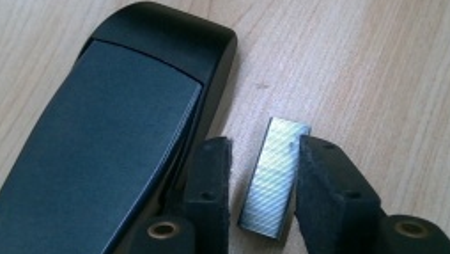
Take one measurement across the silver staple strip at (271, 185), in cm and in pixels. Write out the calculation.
Real span ≈ 3.4 cm
Edge pixels: (259, 232), (288, 121)
Span in pixels = √((288 - 259)² + (232 - 121)²) = 115 px
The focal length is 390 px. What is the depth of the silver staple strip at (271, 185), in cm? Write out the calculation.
Distance from the camera = focal length × real span / span in pixels = 390 × 3.4 / 115 = 11.5 cm
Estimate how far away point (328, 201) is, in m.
0.076
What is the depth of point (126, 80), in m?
0.121
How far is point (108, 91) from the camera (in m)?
0.120
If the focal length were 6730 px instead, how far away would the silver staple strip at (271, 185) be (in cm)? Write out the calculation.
Distance from the camera = focal length × real span / span in pixels = 6730 × 3.4 / 115 = 199.0 cm
